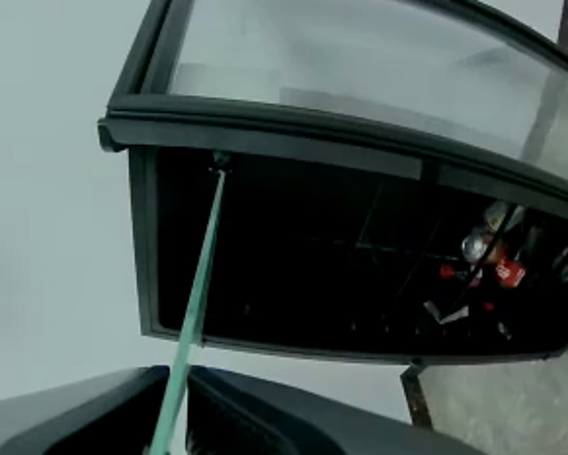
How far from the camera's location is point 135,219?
330 millimetres

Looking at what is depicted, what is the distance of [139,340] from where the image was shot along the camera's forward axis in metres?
1.014

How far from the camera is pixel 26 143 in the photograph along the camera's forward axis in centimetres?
57.0

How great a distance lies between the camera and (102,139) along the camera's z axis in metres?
0.232

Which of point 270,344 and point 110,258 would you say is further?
point 110,258

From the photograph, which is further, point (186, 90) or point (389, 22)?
point (389, 22)

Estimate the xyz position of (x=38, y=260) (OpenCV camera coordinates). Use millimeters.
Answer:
(-845, 119, 786)

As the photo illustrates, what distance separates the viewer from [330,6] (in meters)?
0.403

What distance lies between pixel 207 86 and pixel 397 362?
56.0 cm

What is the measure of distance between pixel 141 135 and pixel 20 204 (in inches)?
31.39

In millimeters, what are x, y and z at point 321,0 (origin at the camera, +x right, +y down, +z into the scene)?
(76, -338, 401)

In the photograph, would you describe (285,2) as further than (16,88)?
No

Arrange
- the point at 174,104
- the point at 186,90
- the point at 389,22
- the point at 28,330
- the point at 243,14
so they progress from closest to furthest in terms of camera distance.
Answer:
the point at 174,104 < the point at 186,90 < the point at 243,14 < the point at 389,22 < the point at 28,330

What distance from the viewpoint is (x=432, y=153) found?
27.8 cm

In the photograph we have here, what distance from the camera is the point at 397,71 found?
0.430 meters

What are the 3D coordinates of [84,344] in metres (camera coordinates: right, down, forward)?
(-0.743, 0.469, 0.912)

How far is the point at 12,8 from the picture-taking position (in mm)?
385

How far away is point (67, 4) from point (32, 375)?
1202 millimetres

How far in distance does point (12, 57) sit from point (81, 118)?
0.239 m

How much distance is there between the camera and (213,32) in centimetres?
31.4

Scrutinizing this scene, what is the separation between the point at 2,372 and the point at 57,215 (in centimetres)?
69.7

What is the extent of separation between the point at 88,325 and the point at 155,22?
1136mm

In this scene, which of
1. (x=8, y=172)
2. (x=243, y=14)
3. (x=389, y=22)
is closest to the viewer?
(x=243, y=14)
